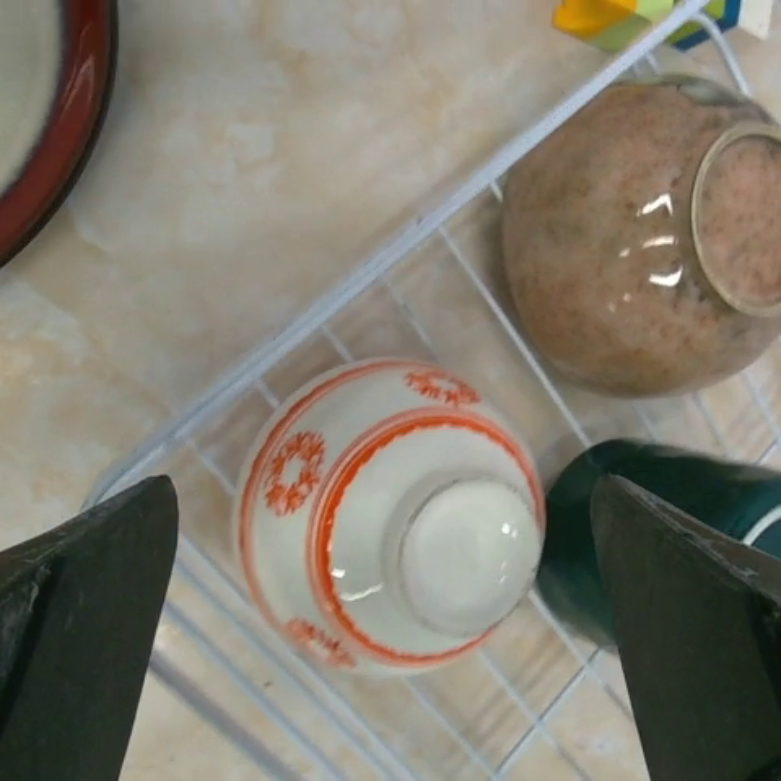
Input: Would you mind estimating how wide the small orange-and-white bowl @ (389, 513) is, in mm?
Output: It's about 96 millimetres across.
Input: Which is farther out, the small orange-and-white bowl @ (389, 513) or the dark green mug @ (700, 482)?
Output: The dark green mug is the farther one.
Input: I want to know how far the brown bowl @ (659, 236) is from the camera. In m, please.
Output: Close to 0.232 metres.
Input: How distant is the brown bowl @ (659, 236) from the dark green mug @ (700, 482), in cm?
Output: Best guess: 8.4 centimetres.
